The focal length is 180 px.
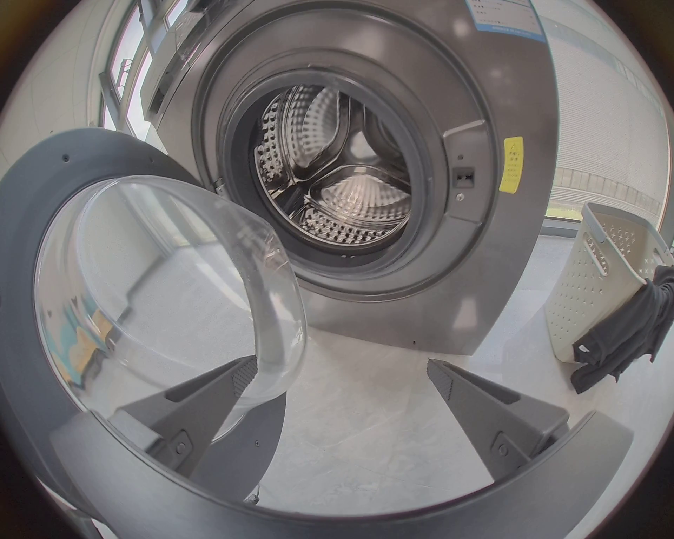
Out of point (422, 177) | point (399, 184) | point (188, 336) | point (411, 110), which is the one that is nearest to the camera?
point (411, 110)

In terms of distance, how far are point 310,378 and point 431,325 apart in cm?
38.6

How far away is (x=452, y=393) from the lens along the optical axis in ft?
0.235

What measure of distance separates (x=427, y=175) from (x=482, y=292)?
0.184 meters

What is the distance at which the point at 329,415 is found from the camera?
1.331 ft

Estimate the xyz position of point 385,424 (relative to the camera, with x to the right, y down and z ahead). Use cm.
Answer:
(11.6, 37.5, 35.1)

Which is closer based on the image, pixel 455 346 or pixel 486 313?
pixel 486 313

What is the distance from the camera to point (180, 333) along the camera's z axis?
34.23 inches

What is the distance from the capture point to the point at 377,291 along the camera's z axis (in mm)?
314

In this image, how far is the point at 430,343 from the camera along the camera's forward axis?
378 millimetres

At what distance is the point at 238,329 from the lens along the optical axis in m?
0.750

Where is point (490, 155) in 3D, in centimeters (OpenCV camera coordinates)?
(13.3, -9.9, 11.3)

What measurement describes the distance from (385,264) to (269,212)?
0.817 ft

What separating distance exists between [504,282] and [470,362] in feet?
1.038

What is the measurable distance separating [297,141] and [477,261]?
55.7 cm

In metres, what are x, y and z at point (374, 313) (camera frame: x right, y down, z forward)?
(0.076, 0.089, 0.361)

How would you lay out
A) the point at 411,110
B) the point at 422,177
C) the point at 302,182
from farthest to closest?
the point at 302,182, the point at 422,177, the point at 411,110

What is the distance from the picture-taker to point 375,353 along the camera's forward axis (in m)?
0.497

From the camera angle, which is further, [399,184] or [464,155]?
[399,184]

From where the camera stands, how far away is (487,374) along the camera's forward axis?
339 mm

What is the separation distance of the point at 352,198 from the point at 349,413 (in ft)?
1.942

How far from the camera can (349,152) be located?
425mm

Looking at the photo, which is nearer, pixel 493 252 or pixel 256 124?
pixel 493 252
